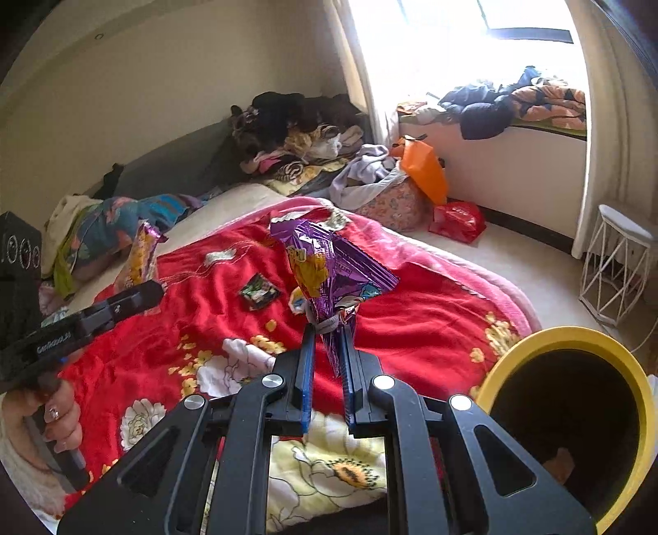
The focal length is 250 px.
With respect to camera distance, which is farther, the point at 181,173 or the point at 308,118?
the point at 181,173

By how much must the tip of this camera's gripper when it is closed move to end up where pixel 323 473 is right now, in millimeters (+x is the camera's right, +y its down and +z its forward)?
(-5, 145, 42)

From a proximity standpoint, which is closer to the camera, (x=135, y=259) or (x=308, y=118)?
(x=135, y=259)

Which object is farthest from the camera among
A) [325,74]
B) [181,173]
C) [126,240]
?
[325,74]

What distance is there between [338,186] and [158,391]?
151.1cm

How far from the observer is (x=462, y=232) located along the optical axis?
1327mm

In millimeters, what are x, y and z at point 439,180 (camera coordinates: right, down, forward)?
(713, -569, 1422)

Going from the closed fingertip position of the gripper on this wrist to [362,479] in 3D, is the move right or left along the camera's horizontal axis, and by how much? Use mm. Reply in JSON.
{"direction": "right", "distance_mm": 29}

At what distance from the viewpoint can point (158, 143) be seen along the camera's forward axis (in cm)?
175.2

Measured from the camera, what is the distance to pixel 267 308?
387 millimetres

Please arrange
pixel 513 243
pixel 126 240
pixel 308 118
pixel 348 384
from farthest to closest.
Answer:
pixel 308 118
pixel 513 243
pixel 126 240
pixel 348 384

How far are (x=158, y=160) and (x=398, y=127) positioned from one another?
6.768 feet

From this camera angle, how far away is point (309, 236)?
117 millimetres

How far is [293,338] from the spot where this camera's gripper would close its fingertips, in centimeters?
20.9

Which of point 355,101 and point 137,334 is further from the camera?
point 355,101

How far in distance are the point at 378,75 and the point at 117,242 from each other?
205.9 centimetres

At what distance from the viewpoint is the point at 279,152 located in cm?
165.0

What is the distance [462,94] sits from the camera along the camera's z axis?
1.13 meters

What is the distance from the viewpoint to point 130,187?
63.76 inches

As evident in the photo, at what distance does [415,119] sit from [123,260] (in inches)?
83.67

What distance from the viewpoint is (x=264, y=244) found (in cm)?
62.8

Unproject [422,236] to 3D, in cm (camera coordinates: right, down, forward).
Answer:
(59.1, -20.8, 148.3)

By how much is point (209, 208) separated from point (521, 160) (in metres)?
1.91

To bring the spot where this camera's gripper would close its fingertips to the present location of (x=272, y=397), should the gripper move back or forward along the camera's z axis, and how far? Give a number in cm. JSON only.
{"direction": "back", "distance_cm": 5.6}

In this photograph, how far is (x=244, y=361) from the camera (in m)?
0.29

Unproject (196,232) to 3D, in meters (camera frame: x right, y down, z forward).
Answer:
(-0.621, -0.181, 1.075)

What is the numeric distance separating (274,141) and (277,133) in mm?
64
